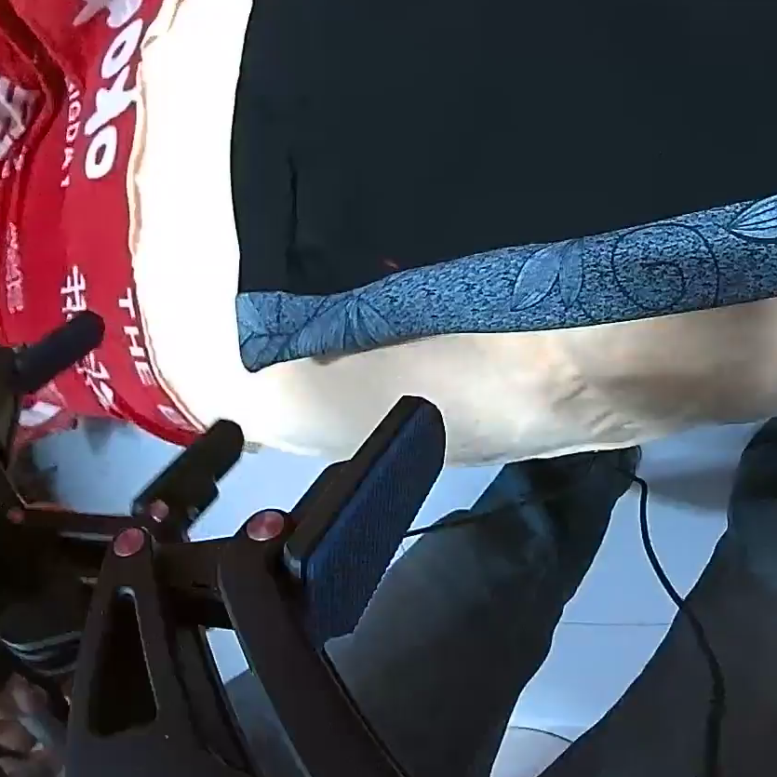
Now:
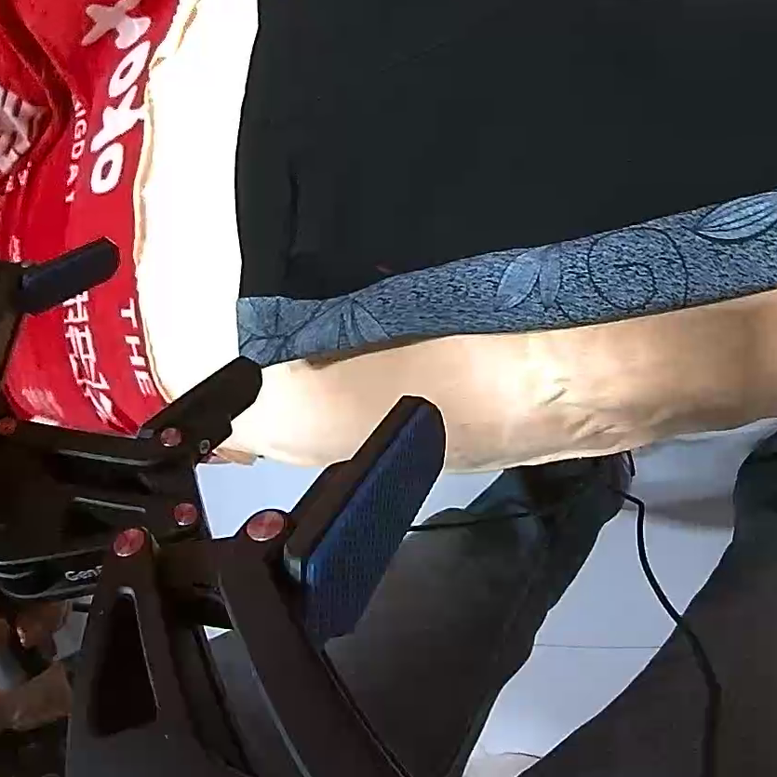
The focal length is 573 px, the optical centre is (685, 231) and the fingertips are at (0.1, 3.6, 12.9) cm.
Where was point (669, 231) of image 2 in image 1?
[700, 228]
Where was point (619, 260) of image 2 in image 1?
[646, 259]
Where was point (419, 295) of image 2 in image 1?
[429, 293]
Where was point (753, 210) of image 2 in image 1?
out of view
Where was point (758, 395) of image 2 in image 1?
out of view
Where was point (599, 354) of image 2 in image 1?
[621, 352]
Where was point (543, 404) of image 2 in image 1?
[561, 401]
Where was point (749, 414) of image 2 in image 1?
[772, 410]
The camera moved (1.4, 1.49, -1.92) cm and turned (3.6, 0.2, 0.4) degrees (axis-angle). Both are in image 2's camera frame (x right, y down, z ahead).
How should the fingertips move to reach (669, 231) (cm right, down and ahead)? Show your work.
Same point in image 1: (700, 228)
Lens distortion: small
With the camera's turn undone = (700, 228) rotated by (-3.6, -0.2, -0.4) degrees = (698, 264)
Parallax in y = 264 - 231 = 33 px
Pixels from centre = 264 - 231 = 33 px
Depth = (focal length * move down - pixels from centre * move ahead) / parallax = (573 * 1.49 - 33 * (-1.92)) / 33 = (853.77 - (-63.36)) / 33 = 917.13 / 33 = 27.8 cm
Right of the camera = (x - centre x) * depth / focal length = (669 - 685) * 27.8 / 573 = -0.8 cm
Down from the camera = (y - centre y) * depth / focal length = (231 - 231) * 27.8 / 573 = 0.0 cm
Offset = (right, down, depth) - fingertips = (-0.8, 0.0, 27.8) - (0.1, 3.6, 12.9) = (-0.9, -3.6, 14.9) cm
Between the fingers? no
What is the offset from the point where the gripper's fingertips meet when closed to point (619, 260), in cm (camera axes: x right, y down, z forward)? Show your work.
Same point in image 1: (646, 259)
Lens distortion: small
With the camera's turn undone = (646, 259) rotated by (-3.6, -0.2, -0.4) degrees = (644, 296)
Parallax in y = 296 - 260 = 36 px
Pixels from centre = 296 - 231 = 65 px
Depth = (focal length * move down - pixels from centre * move ahead) / parallax = (573 * 1.49 - 65 * (-1.92)) / 36 = (853.77 - (-124.8)) / 36 = 978.57 / 36 = 27.2 cm
Right of the camera = (x - centre x) * depth / focal length = (619 - 685) * 27.2 / 573 = -3.1 cm
Down from the camera = (y - centre y) * depth / focal length = (260 - 231) * 27.2 / 573 = 1.4 cm
Offset = (right, down, depth) - fingertips = (-3.1, 1.4, 27.2) - (0.1, 3.6, 12.9) = (-3.2, -2.2, 14.3) cm
Between the fingers? no
